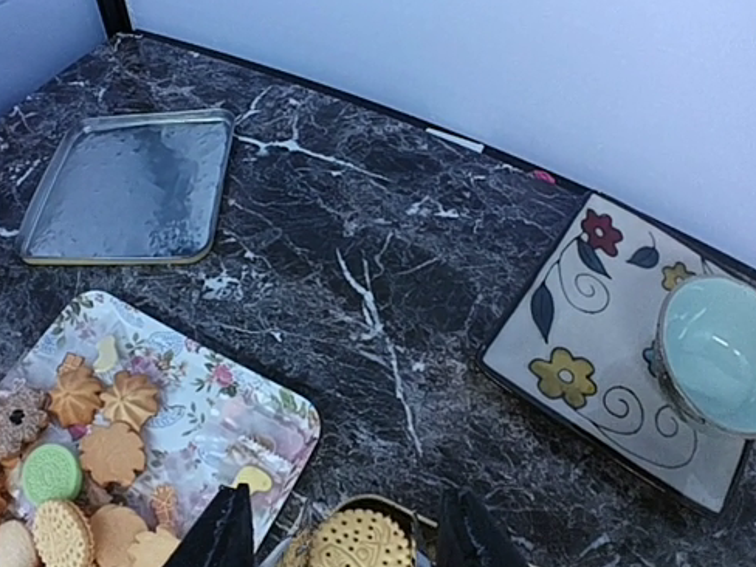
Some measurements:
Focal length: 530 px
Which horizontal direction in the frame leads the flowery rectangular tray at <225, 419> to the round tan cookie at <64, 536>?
Left
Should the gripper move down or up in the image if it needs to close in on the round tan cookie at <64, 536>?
Down
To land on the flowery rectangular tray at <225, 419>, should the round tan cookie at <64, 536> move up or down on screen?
Up
